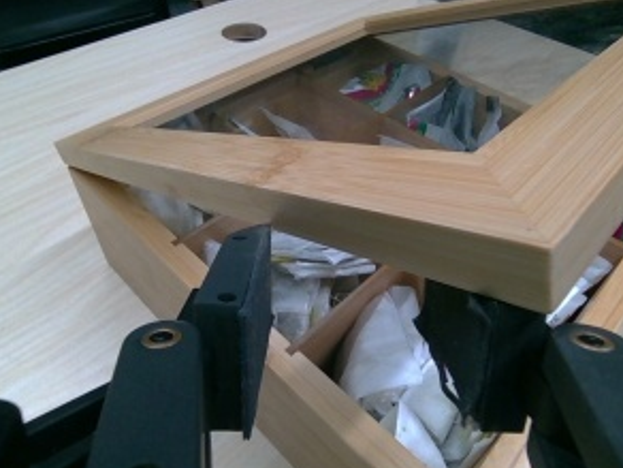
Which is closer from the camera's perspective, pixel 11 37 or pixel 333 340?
pixel 333 340

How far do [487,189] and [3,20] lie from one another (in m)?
1.225

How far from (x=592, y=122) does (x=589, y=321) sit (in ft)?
0.378

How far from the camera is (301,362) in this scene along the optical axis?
0.159 meters

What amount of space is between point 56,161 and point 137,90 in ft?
0.362

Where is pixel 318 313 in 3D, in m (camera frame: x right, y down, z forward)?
(0.003, 0.033, 0.191)

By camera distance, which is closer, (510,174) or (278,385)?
(510,174)

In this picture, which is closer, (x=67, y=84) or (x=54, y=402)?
(x=54, y=402)

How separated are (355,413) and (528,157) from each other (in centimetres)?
9.9

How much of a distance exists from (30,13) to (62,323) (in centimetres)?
104.2

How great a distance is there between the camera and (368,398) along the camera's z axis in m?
0.162

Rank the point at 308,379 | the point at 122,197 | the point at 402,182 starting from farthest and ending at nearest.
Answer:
the point at 122,197 > the point at 308,379 > the point at 402,182

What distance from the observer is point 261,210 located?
11.5cm

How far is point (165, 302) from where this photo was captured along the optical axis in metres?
0.221

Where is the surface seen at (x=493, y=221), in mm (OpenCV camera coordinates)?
(28, -2, 70)

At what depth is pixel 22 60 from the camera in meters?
0.976

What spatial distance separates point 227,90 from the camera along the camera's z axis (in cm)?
27.4

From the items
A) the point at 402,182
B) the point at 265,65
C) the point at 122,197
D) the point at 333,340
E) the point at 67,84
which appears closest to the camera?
the point at 402,182

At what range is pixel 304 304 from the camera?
191mm

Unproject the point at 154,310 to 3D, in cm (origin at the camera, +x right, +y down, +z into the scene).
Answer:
(-8.4, 4.1, 24.8)

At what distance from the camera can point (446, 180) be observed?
0.083 metres

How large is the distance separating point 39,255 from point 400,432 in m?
0.239

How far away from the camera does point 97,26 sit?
103.3 cm
